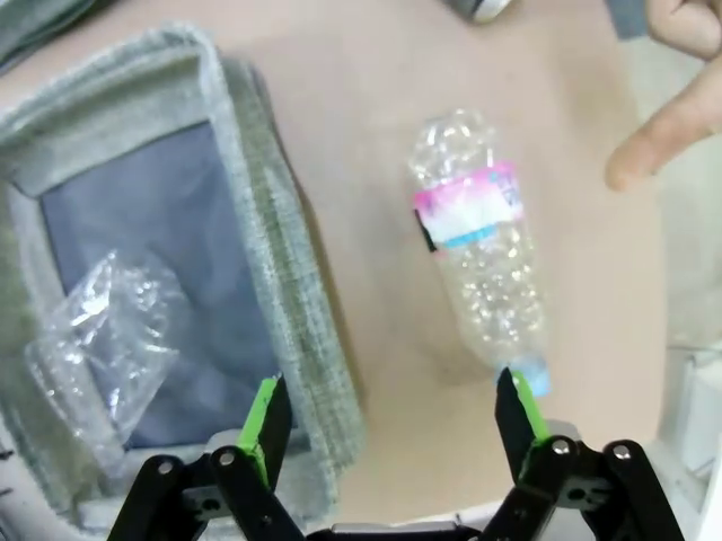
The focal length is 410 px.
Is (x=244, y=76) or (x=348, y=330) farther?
(x=348, y=330)

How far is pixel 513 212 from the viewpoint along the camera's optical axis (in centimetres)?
19.6

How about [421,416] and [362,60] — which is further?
[421,416]

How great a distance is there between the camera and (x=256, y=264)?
0.595ft

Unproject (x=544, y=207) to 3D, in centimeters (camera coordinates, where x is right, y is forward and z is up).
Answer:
(11.7, 23.6, 4.6)

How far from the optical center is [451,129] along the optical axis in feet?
0.650

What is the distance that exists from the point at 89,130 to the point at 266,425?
0.238 meters

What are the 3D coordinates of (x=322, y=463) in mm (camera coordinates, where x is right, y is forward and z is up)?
(-17, 197, -92)

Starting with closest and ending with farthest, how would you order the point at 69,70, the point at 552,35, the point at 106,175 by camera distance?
the point at 69,70, the point at 552,35, the point at 106,175

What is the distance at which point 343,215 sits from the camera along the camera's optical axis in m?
0.243

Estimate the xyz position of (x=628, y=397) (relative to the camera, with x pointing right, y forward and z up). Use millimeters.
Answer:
(206, 257, -86)

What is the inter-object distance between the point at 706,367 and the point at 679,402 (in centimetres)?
17.3

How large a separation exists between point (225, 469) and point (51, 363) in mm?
258

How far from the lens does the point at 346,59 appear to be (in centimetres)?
22.5

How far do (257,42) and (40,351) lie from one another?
269 mm

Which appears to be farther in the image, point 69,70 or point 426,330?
point 426,330

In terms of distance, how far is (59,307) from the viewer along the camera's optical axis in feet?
0.840

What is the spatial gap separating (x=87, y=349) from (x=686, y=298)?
160.2 cm

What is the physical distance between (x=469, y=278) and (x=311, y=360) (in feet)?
0.302

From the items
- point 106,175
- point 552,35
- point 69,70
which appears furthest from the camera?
point 106,175

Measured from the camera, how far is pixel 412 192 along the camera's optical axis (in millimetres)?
238

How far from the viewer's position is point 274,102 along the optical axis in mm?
231

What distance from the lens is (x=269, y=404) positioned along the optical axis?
0.400 feet
